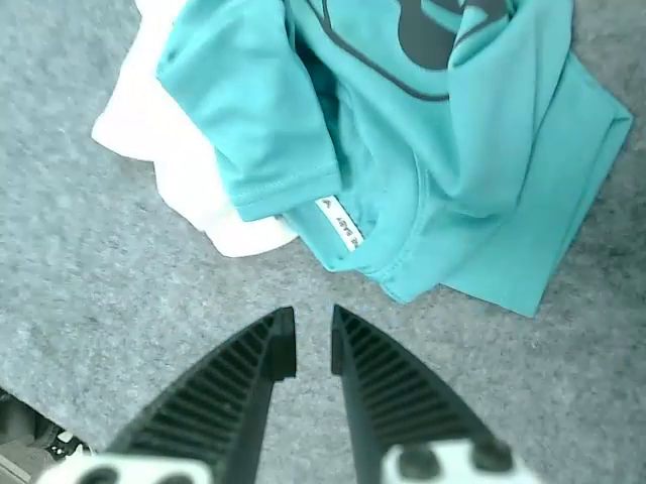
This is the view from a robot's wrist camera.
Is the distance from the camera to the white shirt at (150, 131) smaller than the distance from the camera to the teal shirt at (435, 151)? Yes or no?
No.
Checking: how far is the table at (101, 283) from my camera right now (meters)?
0.293 meters.
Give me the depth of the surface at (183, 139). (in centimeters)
23.8 centimeters.
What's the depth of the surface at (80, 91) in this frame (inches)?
11.5 inches.
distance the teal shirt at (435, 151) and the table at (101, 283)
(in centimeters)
22.1 centimeters.
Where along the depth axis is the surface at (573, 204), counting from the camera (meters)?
0.227 meters.
